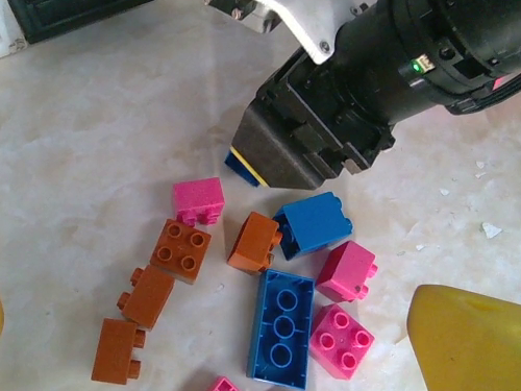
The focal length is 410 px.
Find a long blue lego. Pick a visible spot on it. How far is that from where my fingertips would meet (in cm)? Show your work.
Where the fingertips would meet: at (205, 304), depth ≈ 9.4 cm
Long blue lego: at (281, 325), depth ≈ 25.3 cm
Ahead = object depth - fingertip depth = 25.3 - 9.4 = 15.9 cm
Right of the fingertips ≈ 4.9 cm
Down from the fingertips ≈ 7.2 cm
Total distance = √(ahead² + right² + down²) = √(15.9² + 4.9² + 7.2²) = 18.1 cm
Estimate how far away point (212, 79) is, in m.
0.351
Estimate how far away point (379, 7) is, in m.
0.182
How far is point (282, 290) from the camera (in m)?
0.257
